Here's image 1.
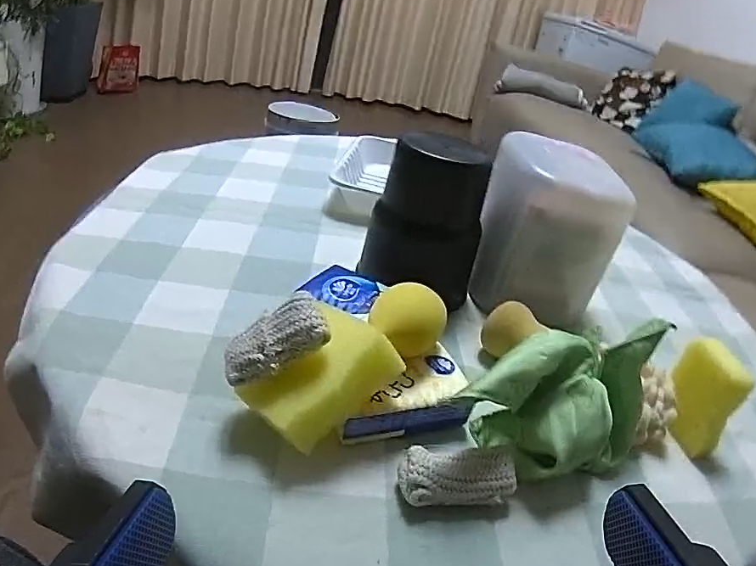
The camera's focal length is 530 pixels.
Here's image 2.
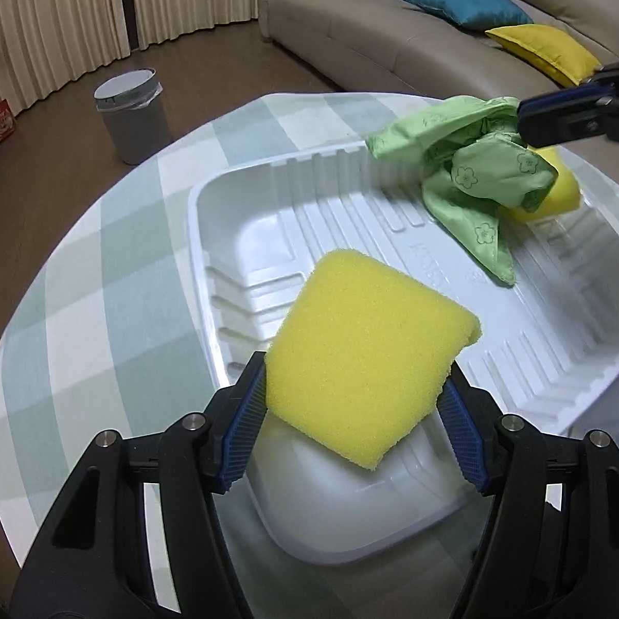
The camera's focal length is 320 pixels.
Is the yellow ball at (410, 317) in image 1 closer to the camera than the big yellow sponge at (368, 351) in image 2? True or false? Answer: false
